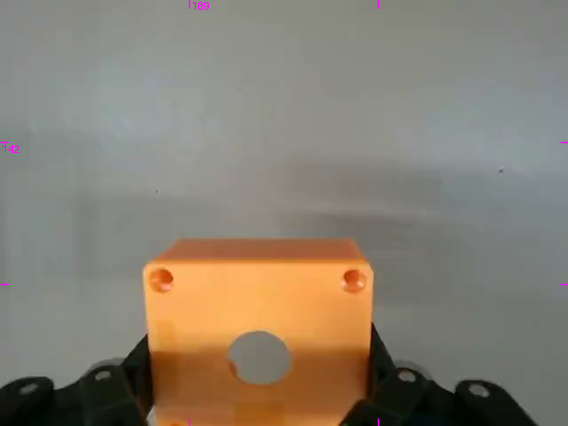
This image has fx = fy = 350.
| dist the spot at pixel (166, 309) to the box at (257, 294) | 31 mm. |
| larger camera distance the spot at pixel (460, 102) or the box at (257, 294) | The spot at pixel (460, 102). |
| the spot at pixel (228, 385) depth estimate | 119 mm. |
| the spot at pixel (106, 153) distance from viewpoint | 295 mm. |
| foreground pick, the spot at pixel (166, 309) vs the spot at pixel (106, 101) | The spot at pixel (166, 309). |
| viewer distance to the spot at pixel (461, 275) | 317 mm. |
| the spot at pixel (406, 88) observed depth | 287 mm. |
